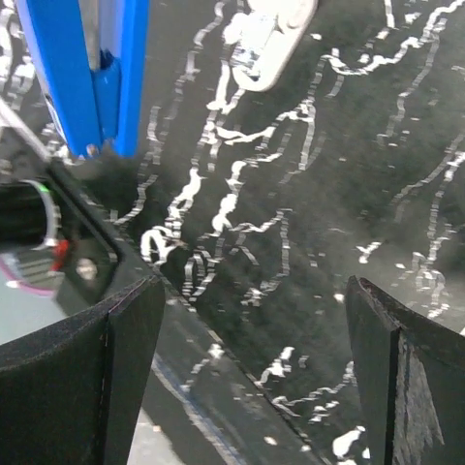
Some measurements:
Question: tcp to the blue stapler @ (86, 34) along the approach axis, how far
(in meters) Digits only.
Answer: 0.104

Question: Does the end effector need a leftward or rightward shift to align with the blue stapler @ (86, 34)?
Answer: left

